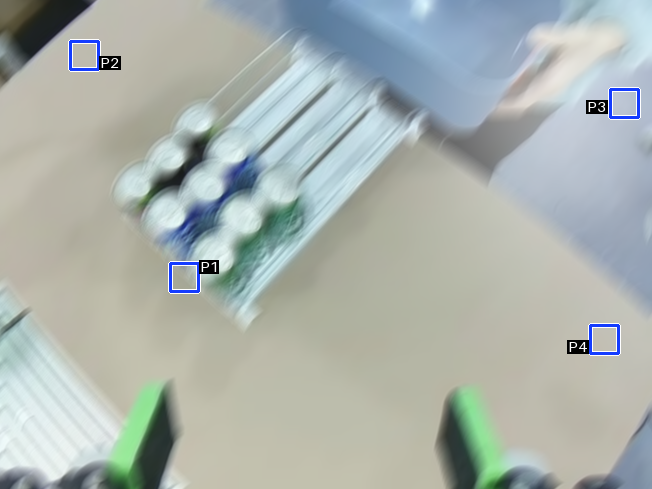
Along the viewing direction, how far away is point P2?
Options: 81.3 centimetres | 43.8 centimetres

81.3 centimetres

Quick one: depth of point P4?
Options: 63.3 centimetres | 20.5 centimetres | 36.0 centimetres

63.3 centimetres

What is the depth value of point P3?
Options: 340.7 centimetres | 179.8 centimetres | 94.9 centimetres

179.8 centimetres

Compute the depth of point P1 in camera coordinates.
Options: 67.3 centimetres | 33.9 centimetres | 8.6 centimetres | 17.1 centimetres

67.3 centimetres

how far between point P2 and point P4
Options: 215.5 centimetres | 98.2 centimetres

98.2 centimetres

